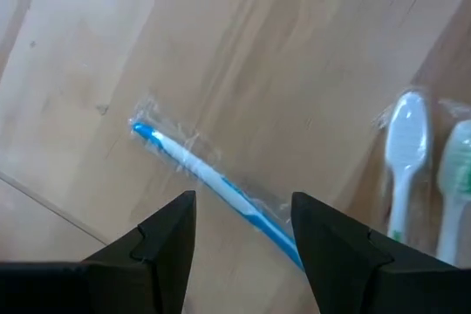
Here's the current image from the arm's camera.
Starting at the white brush seen at (404, 139) and applying the offset to the blue toothbrush seen at (215, 186) twice, on which side of the blue toothbrush seen at (215, 186) do you land, right or left?
Left.
Would it be false to say the white brush seen at (404, 139) is to the right of the blue toothbrush seen at (215, 186) from the camera's view?
No.
